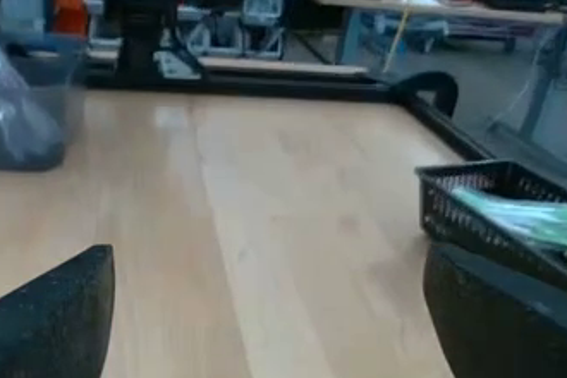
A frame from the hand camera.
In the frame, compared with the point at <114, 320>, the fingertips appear higher.
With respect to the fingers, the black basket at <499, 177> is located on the right.
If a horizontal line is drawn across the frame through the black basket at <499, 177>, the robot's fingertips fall below it.
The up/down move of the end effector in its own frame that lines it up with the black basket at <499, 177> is 0.118 meters down.
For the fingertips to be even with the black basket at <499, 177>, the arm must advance 0.354 meters.
